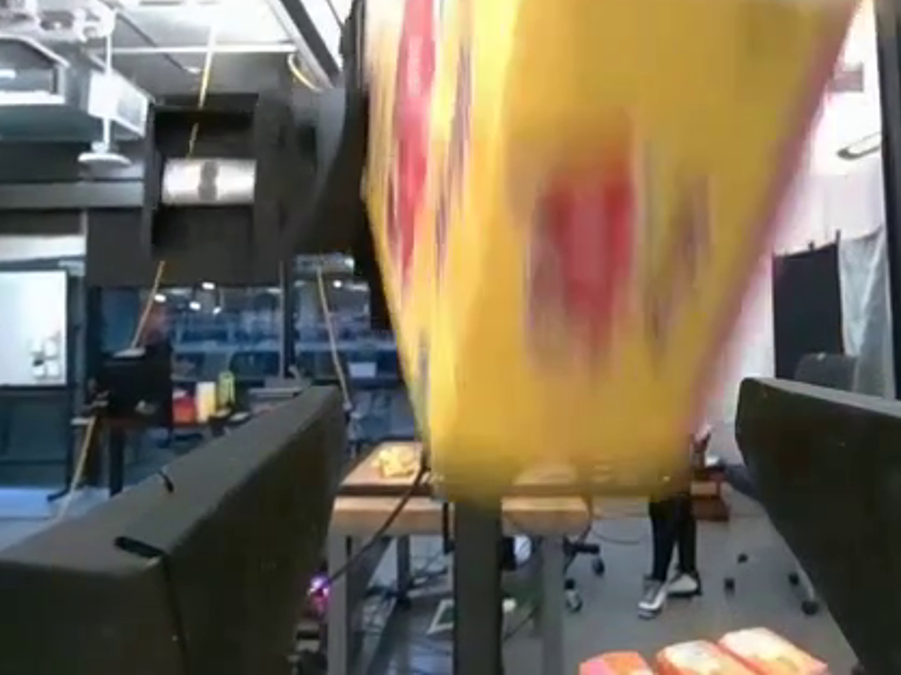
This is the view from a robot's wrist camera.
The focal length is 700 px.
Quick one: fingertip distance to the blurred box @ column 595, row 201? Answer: 4.1 centimetres
